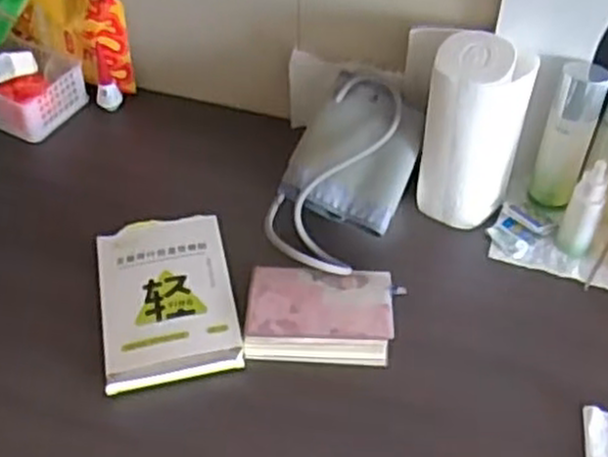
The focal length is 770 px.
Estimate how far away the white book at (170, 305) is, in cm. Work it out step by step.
Edge pixels: (144, 220), (176, 381)
Physical span ~ 15.2 cm
Span in pixels = sqrt((176 - 144)**2 + (381 - 220)**2) = 164 px
Distance = focal length * physical span / span in pixels = 770 * 15.2 / 164 = 71.4 cm
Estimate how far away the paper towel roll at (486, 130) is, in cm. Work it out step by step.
Edge pixels: (496, 34), (445, 225)
Physical span ~ 20.1 cm
Span in pixels = sqrt((496 - 445)**2 + (225 - 34)**2) = 198 px
Distance = focal length * physical span / span in pixels = 770 * 20.1 / 198 = 78.2 cm
